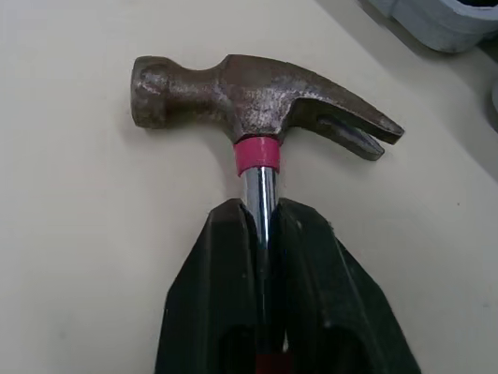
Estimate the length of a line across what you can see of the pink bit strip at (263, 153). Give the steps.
True size ≈ 1.2 cm
Edge pixels: (236, 157), (279, 152)
Size in pixels = √((279 - 236)² + (157 - 152)²) = 43 px
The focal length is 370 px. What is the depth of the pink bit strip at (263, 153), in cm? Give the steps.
Distance from the camera = focal length × true size / size in pixels = 370 × 1.2 / 43 = 10.3 cm
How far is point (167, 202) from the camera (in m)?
0.103
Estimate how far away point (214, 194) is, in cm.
10.5
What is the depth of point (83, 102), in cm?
11.2
